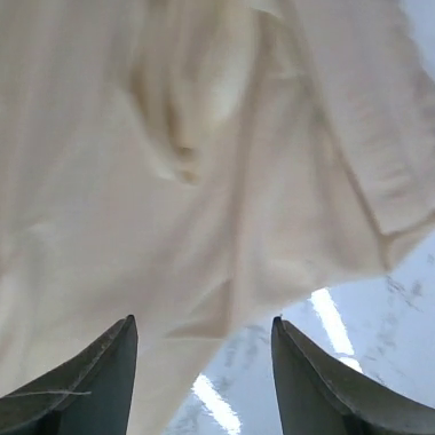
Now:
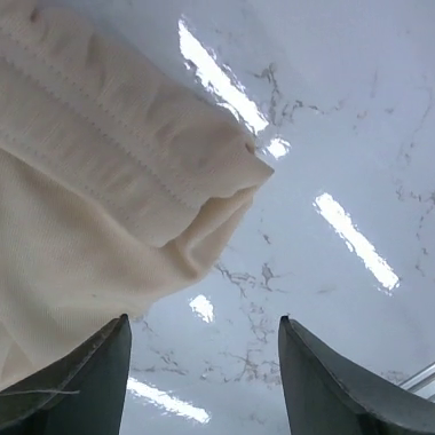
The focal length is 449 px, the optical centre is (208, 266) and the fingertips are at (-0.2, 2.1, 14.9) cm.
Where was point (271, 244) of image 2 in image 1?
[433, 265]
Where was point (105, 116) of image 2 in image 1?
[404, 122]
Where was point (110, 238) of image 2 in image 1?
[341, 218]
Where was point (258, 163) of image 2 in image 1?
out of view
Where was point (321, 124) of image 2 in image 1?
out of view
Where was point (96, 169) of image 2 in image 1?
[379, 160]
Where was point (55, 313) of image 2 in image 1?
[269, 266]
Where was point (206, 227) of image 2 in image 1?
[416, 230]
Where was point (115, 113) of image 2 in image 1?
[414, 123]
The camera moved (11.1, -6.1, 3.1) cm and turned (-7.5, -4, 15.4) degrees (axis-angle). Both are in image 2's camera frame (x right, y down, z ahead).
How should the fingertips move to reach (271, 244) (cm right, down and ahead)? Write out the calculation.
Same point in image 1: (433, 265)
Lens distortion: small
With the camera's turn undone = (433, 265) rotated by (7.5, 4, -15.4) degrees = (461, 138)
Parallax in x = 461 − 271 = 190 px
Pixels from centre = 461 − 208 = 253 px
Depth = (focal length × move right − pixels from centre × move ahead) / parallax = (449 × 11.1 − 253 × 3.1) / 190 = (4983.9 − 784.3) / 190 = 4199.6 / 190 = 22.1 cm
Right of the camera = (x − centre x) × depth / focal length = (271 − 208) × 22.1 / 449 = 3.1 cm
Down from the camera = (y − centre y) × depth / focal length = (244 − 266) × 22.1 / 449 = -1.1 cm
From the fingertips = (right, down, depth) − fingertips = (3.1, -1.1, 22.1) − (-0.2, 2.1, 14.9) = (3.3, -3.2, 7.2) cm
Is that point where the fingertips would close? no
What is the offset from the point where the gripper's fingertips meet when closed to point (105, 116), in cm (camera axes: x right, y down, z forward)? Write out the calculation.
Same point in image 1: (404, 122)
Lens distortion: small
With the camera's turn undone = (404, 122) rotated by (7.5, 4, -15.4) degrees = (397, -8)
Parallax in x = 397 − 105 = 292 px
Pixels from centre = 397 − 208 = 189 px
Depth = (focal length × move right − pixels from centre × move ahead) / parallax = (449 × 11.1 − 189 × 3.1) / 292 = (4983.9 − 585.9) / 292 = 4398 / 292 = 15.1 cm
Right of the camera = (x − centre x) × depth / focal length = (105 − 208) × 15.1 / 449 = -3.5 cm
Down from the camera = (y − centre y) × depth / focal length = (116 − 266) × 15.1 / 449 = -5.0 cm
From the fingertips = (right, down, depth) − fingertips = (-3.5, -5.0, 15.1) − (-0.2, 2.1, 14.9) = (-3.3, -7.1, 0.2) cm
Is that point where the fingertips would close? no
